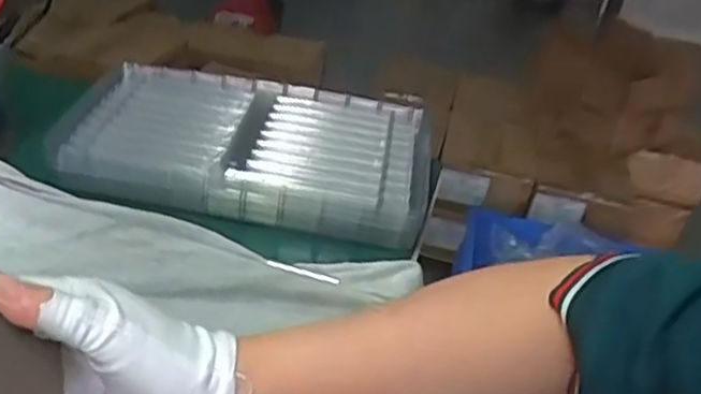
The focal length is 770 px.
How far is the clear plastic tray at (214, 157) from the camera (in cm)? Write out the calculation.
Edge pixels: (47, 132), (429, 200)
True size ≈ 31.2 cm
Size in pixels = √((429 - 47)² + (200 - 132)²) = 388 px
Distance from the camera = focal length · true size / size in pixels = 770 · 31.2 / 388 = 61.9 cm
